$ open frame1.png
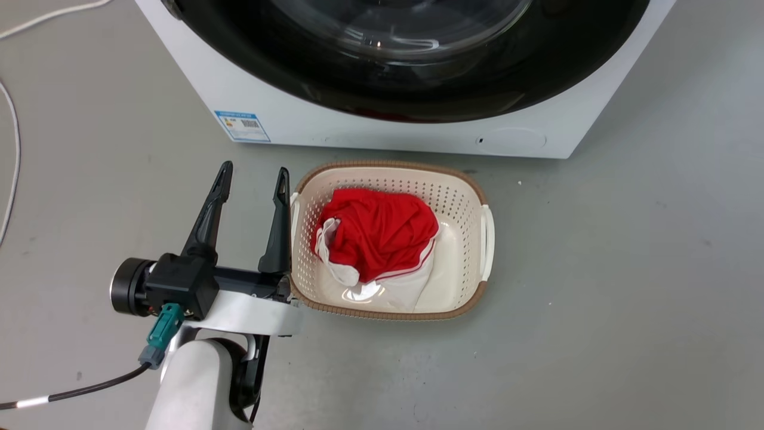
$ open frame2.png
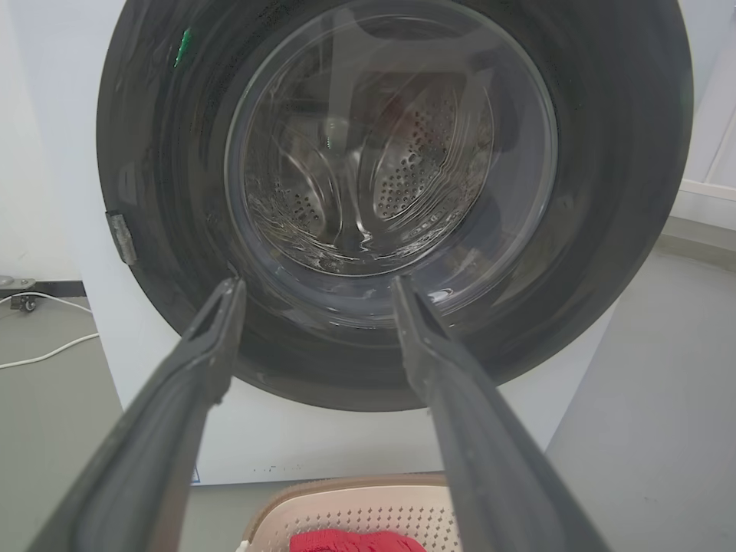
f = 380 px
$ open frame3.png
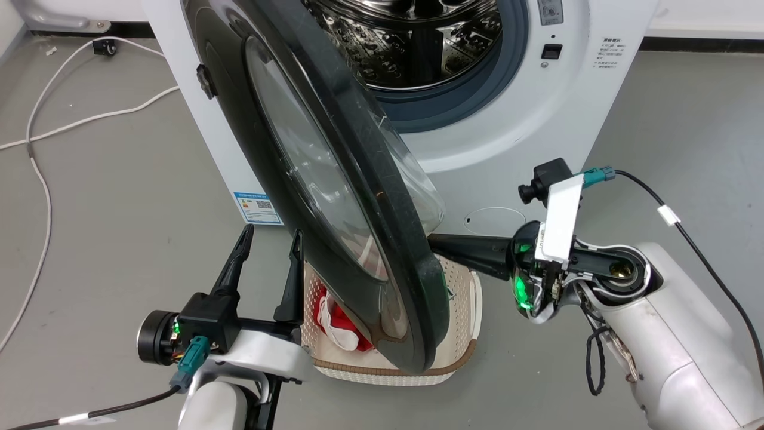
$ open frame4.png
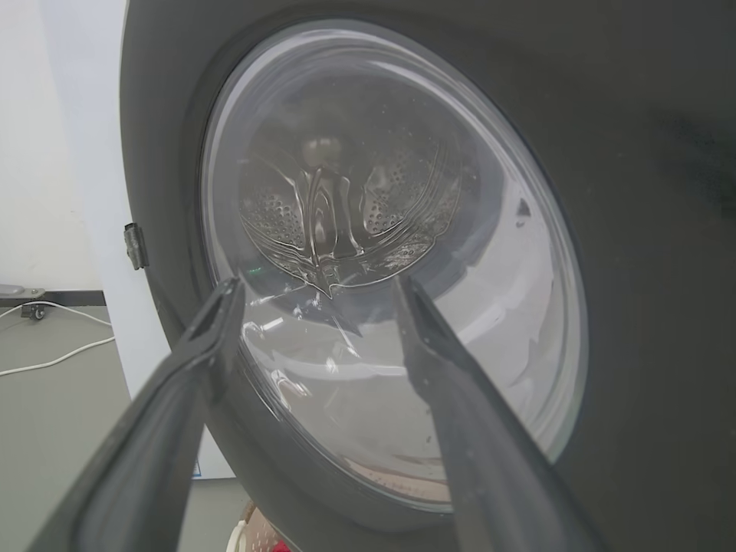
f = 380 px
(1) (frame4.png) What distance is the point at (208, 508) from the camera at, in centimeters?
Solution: 57.5
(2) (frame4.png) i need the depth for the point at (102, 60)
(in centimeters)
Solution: 30.7
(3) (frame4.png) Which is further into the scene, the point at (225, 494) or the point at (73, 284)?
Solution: point at (73, 284)
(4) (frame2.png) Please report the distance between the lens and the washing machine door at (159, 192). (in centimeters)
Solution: 29.8
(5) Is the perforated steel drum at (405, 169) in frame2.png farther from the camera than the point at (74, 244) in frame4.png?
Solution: no
